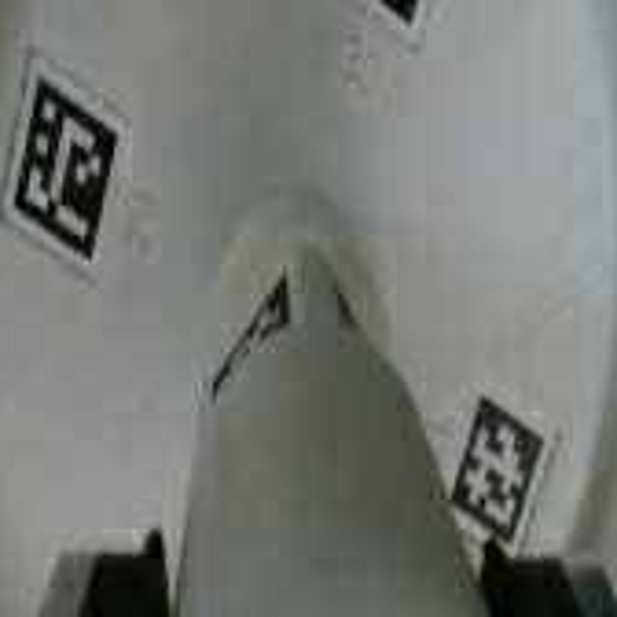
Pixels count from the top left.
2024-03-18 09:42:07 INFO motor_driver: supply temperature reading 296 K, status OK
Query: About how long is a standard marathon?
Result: A standard marathon is about 42.2 kilometres, or 26.2 miles, long.
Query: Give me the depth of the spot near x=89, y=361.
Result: Roughly 15.6 centimeters.
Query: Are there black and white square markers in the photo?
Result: Yes, there are several.
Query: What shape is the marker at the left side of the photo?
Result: It is a square, seen tilted at an angle.
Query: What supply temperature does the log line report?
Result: The log line reports a supply temperature of 296 K.
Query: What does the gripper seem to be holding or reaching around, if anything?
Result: A pale, rounded post-like object sits between the gripper's dark fingertips, but it isn't clear whether they are touching it.
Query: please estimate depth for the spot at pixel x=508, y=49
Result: Roughly 15.4 centimeters.
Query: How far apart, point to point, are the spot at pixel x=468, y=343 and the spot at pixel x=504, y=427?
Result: Roughly 1.9 centimeters.
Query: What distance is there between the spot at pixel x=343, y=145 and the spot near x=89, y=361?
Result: Roughly 7.6 centimeters.
